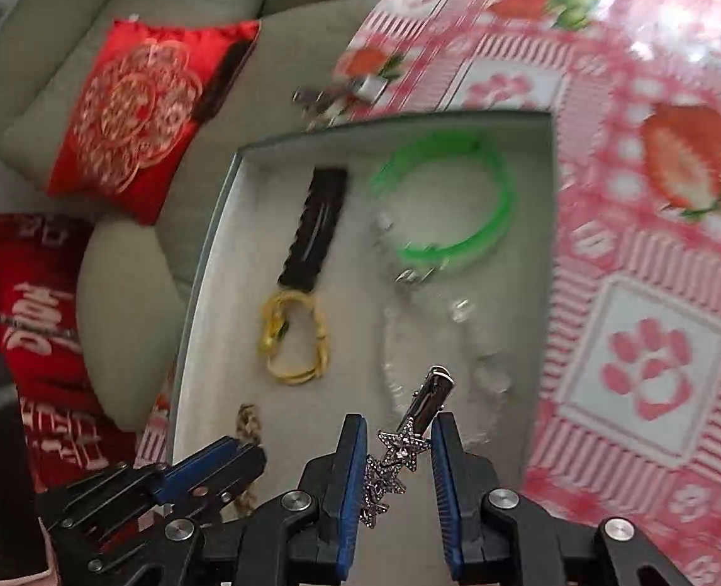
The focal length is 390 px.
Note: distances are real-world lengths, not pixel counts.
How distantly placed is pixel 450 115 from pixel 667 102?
0.14 meters

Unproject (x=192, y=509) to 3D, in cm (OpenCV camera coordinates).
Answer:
(-7.8, 9.3, 14.2)

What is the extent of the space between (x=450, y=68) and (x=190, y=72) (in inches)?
22.20

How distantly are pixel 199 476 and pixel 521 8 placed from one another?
377 millimetres

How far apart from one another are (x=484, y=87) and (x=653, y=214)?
132 mm

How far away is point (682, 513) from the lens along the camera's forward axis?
10.7cm

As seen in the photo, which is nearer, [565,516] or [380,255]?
[565,516]

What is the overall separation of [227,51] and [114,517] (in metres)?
0.71

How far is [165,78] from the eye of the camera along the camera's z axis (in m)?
0.57

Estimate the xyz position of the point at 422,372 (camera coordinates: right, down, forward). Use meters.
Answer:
(0.030, 0.038, 0.184)

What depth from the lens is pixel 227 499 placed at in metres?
0.16

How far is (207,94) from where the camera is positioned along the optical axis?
1.881 feet

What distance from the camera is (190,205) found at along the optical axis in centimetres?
52.3

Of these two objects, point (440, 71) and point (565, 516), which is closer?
point (565, 516)

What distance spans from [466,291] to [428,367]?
0.04m

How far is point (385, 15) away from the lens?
276mm

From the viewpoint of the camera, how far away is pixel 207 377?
24.9 cm

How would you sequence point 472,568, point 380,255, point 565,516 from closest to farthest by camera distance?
1. point 472,568
2. point 565,516
3. point 380,255

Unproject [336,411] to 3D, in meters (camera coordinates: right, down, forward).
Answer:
(-0.014, 0.063, 0.201)

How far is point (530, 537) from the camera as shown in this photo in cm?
5.7

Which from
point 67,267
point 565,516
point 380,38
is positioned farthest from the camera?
point 67,267

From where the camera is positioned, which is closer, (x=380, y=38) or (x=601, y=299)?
(x=601, y=299)

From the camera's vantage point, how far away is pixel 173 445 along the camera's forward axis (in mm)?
224
